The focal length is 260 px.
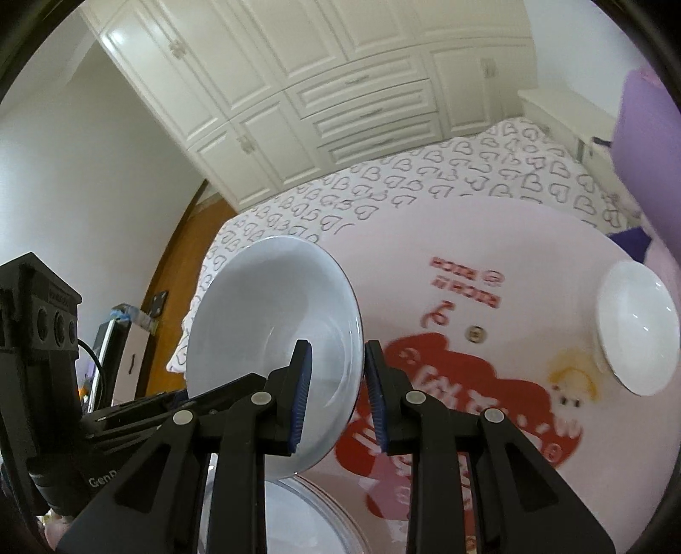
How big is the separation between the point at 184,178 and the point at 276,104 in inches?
83.34

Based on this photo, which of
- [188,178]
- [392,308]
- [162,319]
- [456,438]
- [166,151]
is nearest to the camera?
[456,438]

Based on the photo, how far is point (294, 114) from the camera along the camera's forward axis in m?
1.347

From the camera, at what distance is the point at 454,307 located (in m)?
0.233

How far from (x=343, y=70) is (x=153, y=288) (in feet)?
7.807

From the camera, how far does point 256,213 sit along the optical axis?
1.347 m

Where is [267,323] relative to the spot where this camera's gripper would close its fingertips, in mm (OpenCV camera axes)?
(-45, -9, 36)

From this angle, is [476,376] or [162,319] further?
[162,319]

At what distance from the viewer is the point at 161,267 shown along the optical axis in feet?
7.269

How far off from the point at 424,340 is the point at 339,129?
156.2 cm

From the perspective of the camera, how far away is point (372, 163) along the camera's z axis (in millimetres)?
1191

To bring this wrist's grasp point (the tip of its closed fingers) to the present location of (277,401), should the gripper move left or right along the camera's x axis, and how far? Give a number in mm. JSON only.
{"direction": "left", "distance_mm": 20}

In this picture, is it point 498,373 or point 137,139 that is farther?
point 137,139

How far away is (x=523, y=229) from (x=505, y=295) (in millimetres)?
93

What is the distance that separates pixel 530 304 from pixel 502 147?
1052 millimetres

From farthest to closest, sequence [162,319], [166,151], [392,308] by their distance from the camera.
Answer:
[166,151]
[162,319]
[392,308]

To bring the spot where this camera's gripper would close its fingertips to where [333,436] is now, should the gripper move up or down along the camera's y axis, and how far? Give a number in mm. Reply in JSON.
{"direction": "down", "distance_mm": 27}

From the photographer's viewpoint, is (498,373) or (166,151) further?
(166,151)

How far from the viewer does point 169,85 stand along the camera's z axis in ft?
3.416

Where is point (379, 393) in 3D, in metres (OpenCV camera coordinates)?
(0.015, 0.039, 0.083)

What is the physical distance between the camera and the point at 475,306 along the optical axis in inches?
8.83

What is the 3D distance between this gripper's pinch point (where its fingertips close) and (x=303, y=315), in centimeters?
4.1

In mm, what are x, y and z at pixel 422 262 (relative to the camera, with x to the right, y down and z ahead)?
(94, -20, 274)

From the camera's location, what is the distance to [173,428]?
0.191ft

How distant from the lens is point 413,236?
0.299 m

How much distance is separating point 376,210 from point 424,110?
909mm

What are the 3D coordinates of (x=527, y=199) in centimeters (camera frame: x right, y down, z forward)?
(66.2, -28.2, 69.7)
